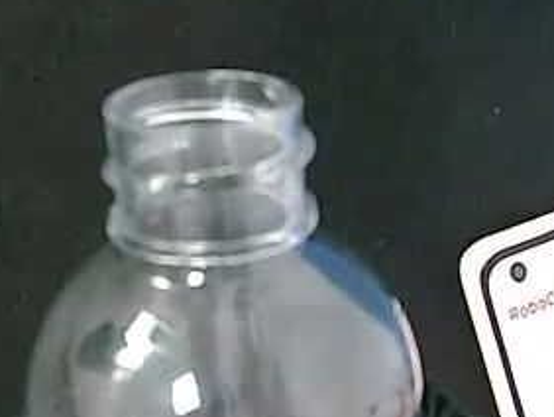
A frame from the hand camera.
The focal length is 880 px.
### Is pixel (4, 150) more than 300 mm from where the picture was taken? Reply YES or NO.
NO

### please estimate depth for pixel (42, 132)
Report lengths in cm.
Estimated at 19.0 cm.

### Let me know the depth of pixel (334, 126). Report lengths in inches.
About 8.3 in from the camera.

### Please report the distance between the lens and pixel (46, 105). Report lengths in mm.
It's roughly 191 mm from the lens.

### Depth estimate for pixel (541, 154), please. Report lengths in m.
The camera is 0.228 m from pixel (541, 154).

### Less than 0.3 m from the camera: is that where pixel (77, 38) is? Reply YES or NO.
YES

